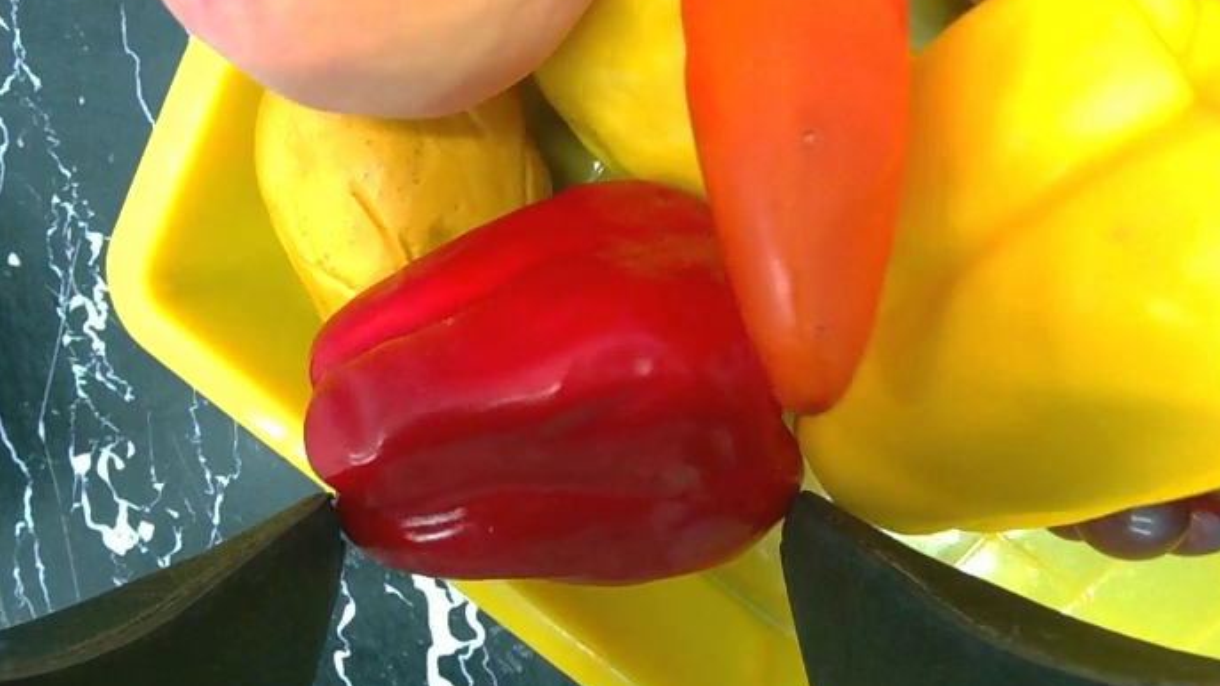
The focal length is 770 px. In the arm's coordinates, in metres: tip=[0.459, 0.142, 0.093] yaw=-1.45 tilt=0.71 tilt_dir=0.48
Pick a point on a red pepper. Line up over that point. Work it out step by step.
Red pepper: at (549, 441)
Spot straight below the gripper: (559, 504)
Error right in the image: about 0.006 m
Error up in the image: about 0.019 m
Image right, in the arm's axes = (cos(yaw), sin(yaw)) = (cos(-1.45), sin(-1.45)) = (0.121, -0.993)
Image up, in the arm's axes = (-sin(yaw), cos(yaw)) = (0.993, 0.121)
Move = error right * image right + error up * image up = 0.006 * (0.121, -0.993) + 0.019 * (0.993, 0.121) = (0.020, -0.004) m
Goal = tip + move = (0.459, 0.142) + (0.020, -0.004) = (0.479, 0.138) m
Distance to move = sqrt(0.020^2 + (-0.004)^2) = 0.02040 m
Lined up before moving (within 0.02 m)? 0.02040 >= 0.02, so no
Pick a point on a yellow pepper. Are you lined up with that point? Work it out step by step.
Yellow pepper: at (1087, 384)
Spot straight below the gripper: (559, 504)
Error right in the image: about 0.078 m
Error up in the image: about 0.032 m
Image right, in the arm's axes = (cos(yaw), sin(yaw)) = (cos(-1.45), sin(-1.45)) = (0.121, -0.993)
Image up, in the arm's axes = (-sin(yaw), cos(yaw)) = (0.993, 0.121)
Move = error right * image right + error up * image up = 0.078 * (0.121, -0.993) + 0.032 * (0.993, 0.121) = (0.041, -0.074) m
Goal = tip + move = (0.459, 0.142) + (0.041, -0.074) = (0.500, 0.068) m
Distance to move = sqrt(0.041^2 + (-0.074)^2) = 0.085 m
Lined up (within 0.02 m)? 0.085 >= 0.02, so no
